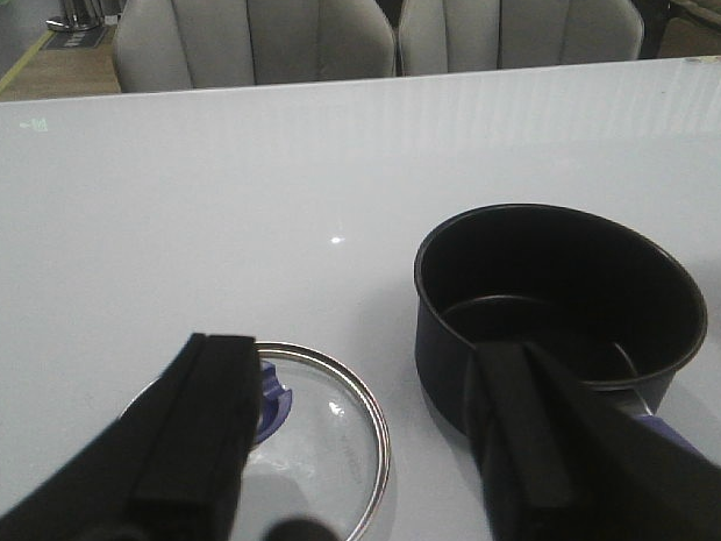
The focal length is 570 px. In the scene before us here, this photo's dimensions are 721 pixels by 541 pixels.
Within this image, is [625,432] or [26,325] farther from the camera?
[26,325]

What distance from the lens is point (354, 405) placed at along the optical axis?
38.6cm

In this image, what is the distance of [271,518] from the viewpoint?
0.328 m

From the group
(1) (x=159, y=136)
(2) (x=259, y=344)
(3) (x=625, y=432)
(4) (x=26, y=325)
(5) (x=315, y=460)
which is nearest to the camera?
(3) (x=625, y=432)

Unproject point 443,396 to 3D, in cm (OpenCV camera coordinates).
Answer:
(5.2, 7.8, 36.1)

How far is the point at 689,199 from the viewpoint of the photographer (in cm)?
59.2

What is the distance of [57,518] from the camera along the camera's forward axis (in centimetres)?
6.7

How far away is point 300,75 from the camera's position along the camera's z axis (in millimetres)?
1075

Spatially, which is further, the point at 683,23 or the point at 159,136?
the point at 683,23

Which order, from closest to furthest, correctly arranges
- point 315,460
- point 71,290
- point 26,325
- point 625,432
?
point 625,432, point 315,460, point 26,325, point 71,290

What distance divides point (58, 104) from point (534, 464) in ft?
2.769

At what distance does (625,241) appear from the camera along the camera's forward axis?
0.387 m

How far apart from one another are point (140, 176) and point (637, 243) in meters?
0.497

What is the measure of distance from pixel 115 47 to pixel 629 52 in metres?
0.915

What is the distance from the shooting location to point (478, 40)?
1.121 metres

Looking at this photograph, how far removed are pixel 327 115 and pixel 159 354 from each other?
0.437 m

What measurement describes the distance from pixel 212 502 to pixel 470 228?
35.7cm

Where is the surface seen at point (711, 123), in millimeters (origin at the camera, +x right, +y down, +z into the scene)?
(458, -191, 738)

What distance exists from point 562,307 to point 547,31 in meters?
0.871

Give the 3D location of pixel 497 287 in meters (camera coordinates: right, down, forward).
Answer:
(0.109, 0.014, 0.454)

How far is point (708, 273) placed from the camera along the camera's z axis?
49.3 centimetres

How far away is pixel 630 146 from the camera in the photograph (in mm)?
686

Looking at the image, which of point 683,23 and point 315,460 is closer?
point 315,460
